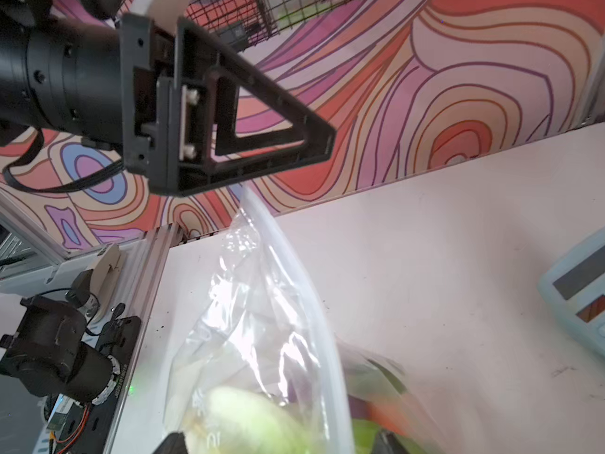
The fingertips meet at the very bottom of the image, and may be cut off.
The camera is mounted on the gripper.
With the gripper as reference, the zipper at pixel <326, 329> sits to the right.
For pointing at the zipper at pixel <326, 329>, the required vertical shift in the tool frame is up.
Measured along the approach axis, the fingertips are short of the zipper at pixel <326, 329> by 2.5 centimetres.
